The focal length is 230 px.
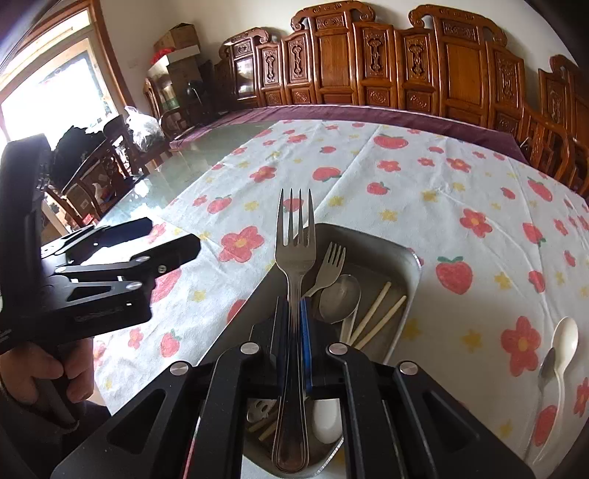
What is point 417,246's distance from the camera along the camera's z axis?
0.246m

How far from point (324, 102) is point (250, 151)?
905 mm

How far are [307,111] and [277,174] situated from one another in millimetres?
854

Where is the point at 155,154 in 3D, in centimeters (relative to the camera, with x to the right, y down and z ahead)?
(-106.1, -72.3, 140.0)

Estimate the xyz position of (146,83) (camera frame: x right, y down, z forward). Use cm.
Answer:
(-119.9, -135.0, 117.6)

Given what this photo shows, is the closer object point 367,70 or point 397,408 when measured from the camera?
point 397,408

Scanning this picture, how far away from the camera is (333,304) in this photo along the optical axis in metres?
0.218

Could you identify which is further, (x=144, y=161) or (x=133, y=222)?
(x=144, y=161)

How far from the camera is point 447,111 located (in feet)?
2.495

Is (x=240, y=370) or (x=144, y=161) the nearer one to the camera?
(x=240, y=370)

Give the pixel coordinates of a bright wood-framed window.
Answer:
(48, 88)

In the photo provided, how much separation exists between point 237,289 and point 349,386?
21.9cm

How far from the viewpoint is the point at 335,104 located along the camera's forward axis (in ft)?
3.523

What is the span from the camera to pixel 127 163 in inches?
45.59

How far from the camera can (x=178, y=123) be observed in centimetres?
134.8

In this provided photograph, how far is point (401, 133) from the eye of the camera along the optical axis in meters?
0.454

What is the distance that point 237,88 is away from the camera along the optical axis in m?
1.379

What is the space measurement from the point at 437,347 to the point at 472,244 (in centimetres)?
14.8
